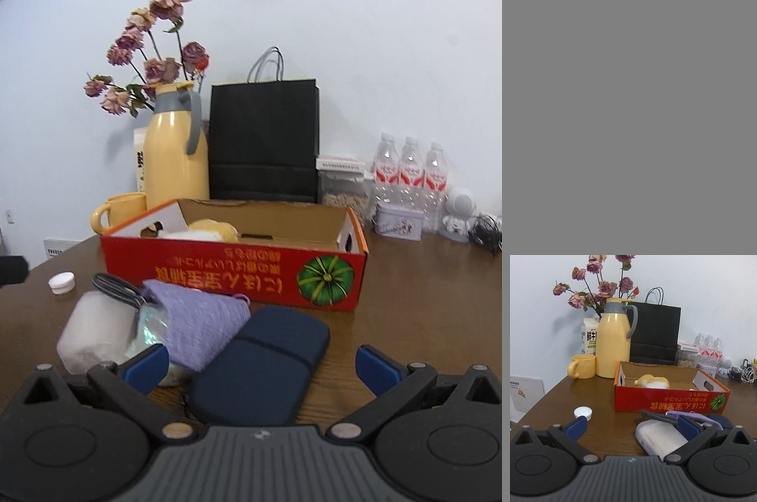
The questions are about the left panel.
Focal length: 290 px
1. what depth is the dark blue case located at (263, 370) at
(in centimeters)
Depth: 18 centimeters.
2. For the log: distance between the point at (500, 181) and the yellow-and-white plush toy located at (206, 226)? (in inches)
About 29 inches apart.
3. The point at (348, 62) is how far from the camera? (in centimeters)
It's 57 centimeters away.
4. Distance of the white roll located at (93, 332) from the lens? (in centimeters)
Approximately 20 centimeters.
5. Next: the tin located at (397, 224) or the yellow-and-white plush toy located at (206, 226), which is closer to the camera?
Should be the yellow-and-white plush toy.
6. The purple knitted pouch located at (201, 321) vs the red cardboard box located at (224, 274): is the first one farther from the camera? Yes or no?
no
